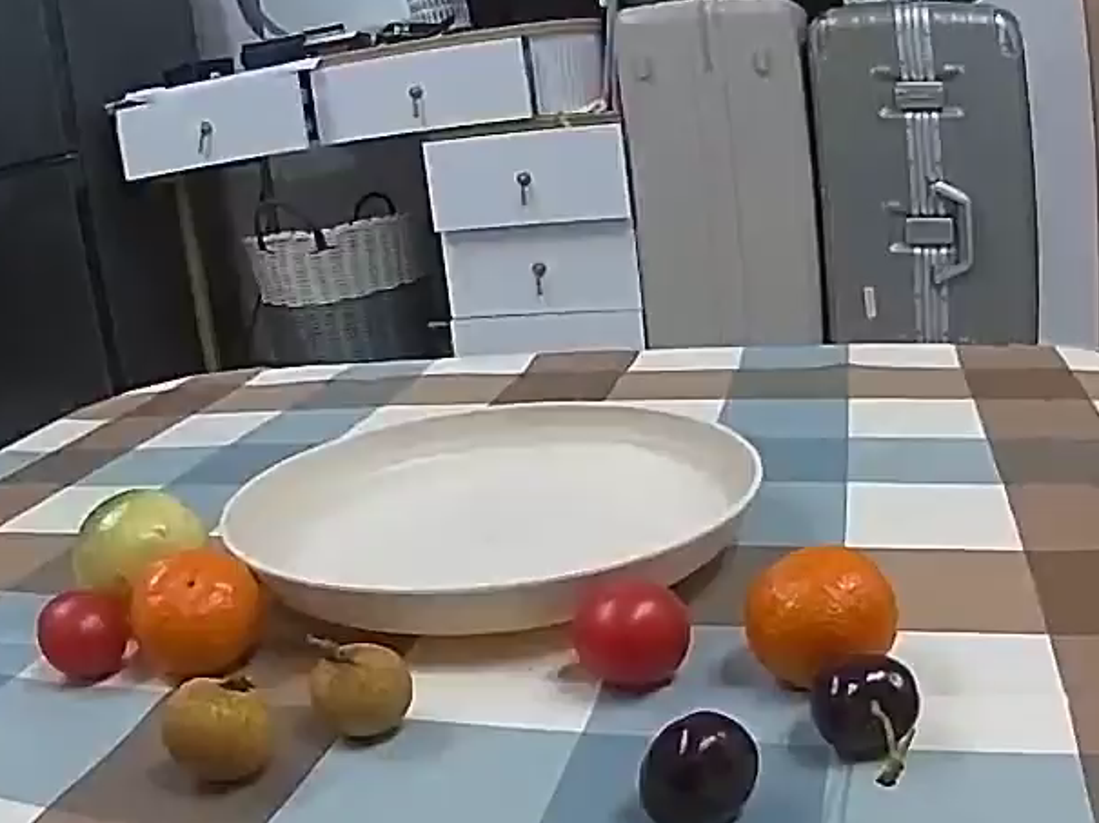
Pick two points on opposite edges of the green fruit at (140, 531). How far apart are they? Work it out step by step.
Physical size ≈ 4.5 cm
Endpoints: (75, 577), (181, 504)
Size in pixels = √((181 − 75)² + (577 − 504)²) = 129 px
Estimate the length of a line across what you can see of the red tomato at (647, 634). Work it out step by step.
Physical size ≈ 3.1 cm
Endpoints: (574, 634), (691, 634)
Size in pixels = 691 − 574 = 117 px
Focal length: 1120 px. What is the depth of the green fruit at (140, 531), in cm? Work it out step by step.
Distance from the camera = focal length × physical size / size in pixels = 1120 × 4.5 / 129 = 39.1 cm
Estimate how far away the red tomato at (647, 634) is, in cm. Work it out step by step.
Distance from the camera = focal length × physical size / size in pixels = 1120 × 3.1 / 117 = 29.7 cm
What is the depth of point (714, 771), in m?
0.233
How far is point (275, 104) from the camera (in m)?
1.849
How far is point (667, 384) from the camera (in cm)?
60.3
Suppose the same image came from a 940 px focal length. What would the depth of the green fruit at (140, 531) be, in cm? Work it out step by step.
Distance from the camera = focal length × physical size / size in pixels = 940 × 4.5 / 129 = 32.8 cm
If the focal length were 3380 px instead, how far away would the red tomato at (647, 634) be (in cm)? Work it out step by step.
Distance from the camera = focal length × physical size / size in pixels = 3380 × 3.1 / 117 = 89.6 cm
